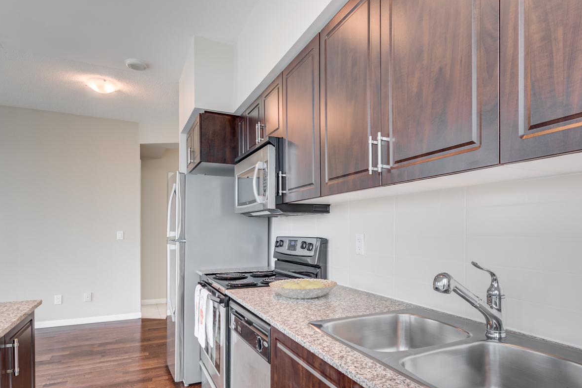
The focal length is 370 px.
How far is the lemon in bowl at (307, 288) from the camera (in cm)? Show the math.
Edges: (269, 284), (336, 284)
Actual size ≈ 32.1 cm
Size in pixels = 336 - 269 = 67 px
Depth = focal length · actual size / size in pixels = 370 · 32.1 / 67 = 177.3 cm
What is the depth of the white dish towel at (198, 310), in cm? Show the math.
Edges: (199, 283), (198, 337)
Actual size ≈ 36.0 cm
Size in pixels = √((199 - 198)² + (337 - 283)²) = 54 px
Depth = focal length · actual size / size in pixels = 370 · 36.0 / 54 = 246.7 cm
